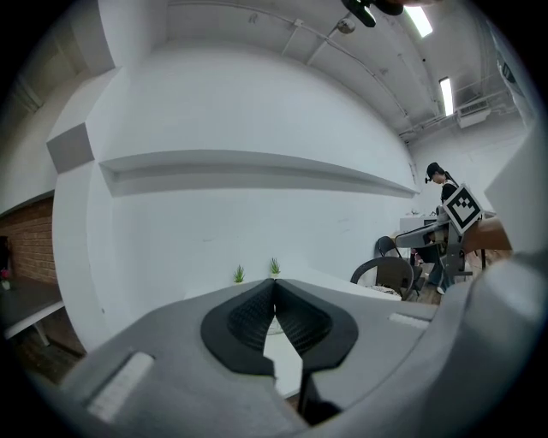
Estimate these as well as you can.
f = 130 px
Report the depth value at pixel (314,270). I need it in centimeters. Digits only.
79.8
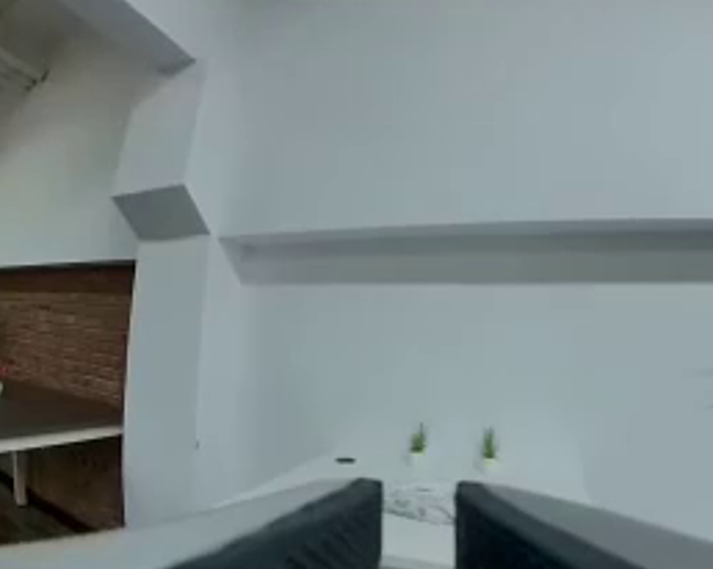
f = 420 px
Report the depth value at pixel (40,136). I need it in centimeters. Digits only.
246.0
